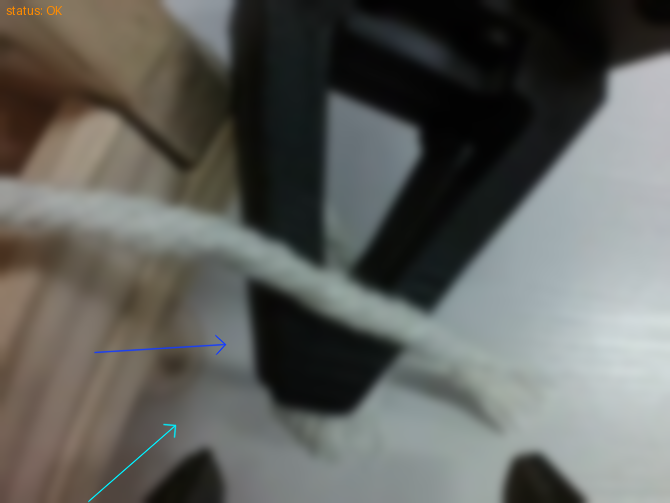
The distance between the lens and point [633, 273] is 16.4 cm.
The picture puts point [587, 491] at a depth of 14.7 cm.
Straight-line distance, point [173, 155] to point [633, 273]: 16.0 cm.
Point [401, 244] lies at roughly 9.1 cm from the camera.
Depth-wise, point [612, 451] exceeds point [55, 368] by 6.9 cm.
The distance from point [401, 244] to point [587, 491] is 12.6 cm.
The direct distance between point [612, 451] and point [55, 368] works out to 16.8 cm.
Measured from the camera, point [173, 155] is 9.0 cm away.
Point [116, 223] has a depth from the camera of 6.5 cm.
